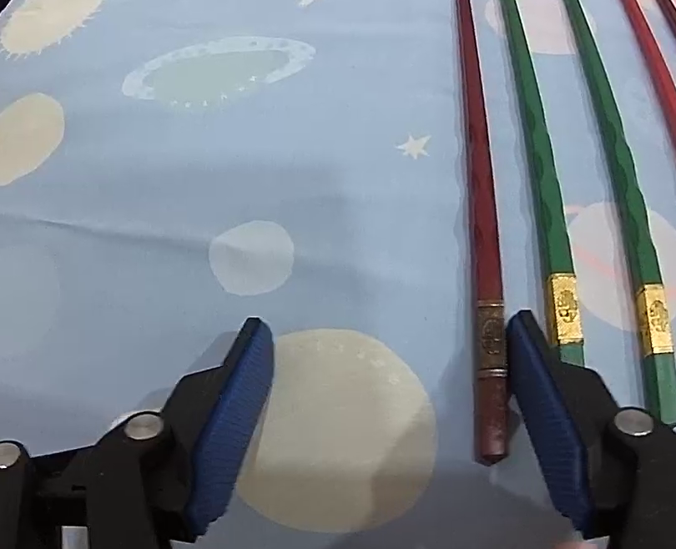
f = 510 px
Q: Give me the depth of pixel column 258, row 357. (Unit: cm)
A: 11.7cm.
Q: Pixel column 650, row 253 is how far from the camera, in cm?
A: Estimated at 12.7cm.
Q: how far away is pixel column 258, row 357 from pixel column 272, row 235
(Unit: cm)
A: Somewhere around 4.1cm.
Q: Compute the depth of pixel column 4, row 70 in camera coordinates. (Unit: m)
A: I'd estimate 0.195m.
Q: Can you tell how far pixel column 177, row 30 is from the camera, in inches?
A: Estimated at 7.5in.
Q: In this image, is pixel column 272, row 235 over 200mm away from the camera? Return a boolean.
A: False
